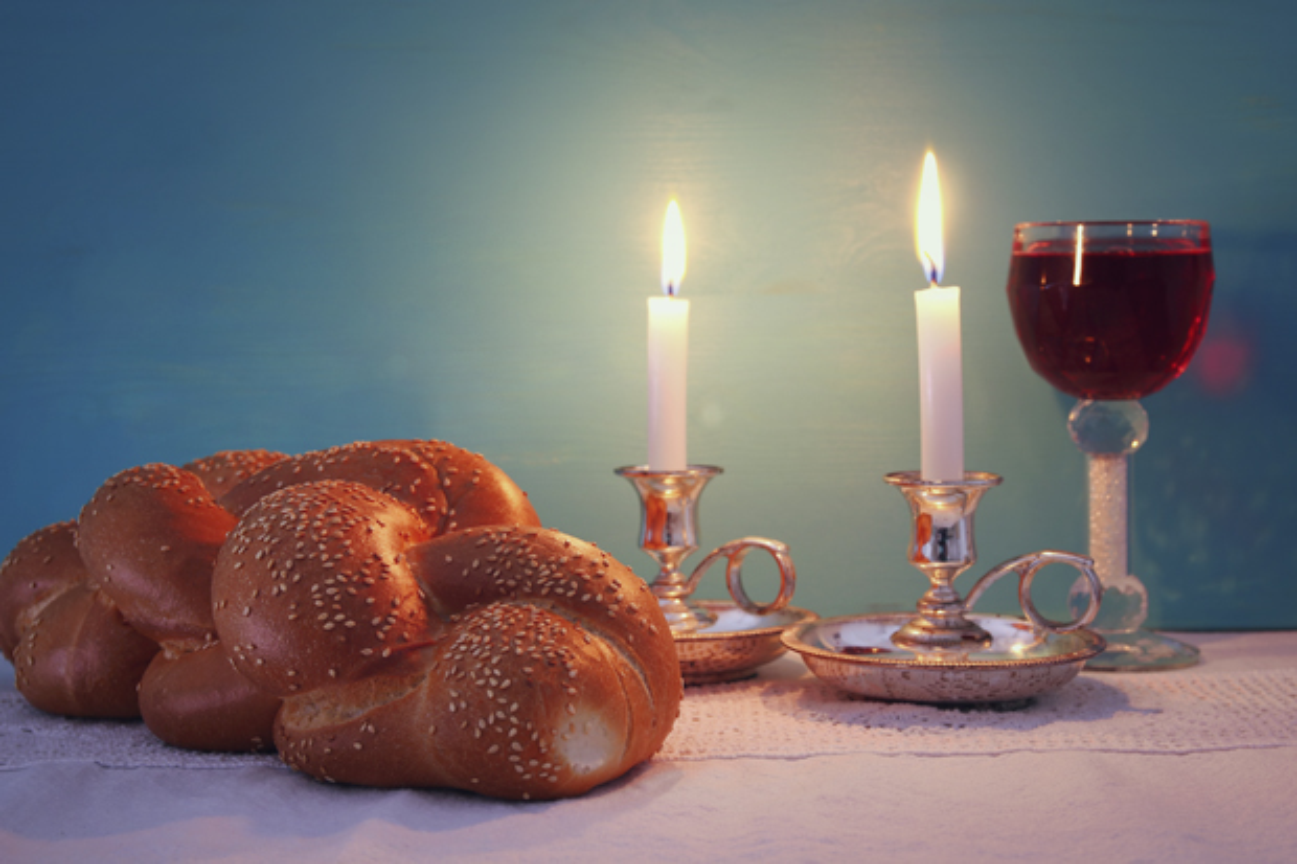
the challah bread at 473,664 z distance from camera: 70 cm
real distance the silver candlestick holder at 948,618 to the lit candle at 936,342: 12 cm
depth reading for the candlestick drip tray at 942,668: 79 cm
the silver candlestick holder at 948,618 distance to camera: 84 cm
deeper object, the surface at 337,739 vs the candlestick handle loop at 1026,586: the candlestick handle loop at 1026,586
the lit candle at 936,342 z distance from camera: 82 cm
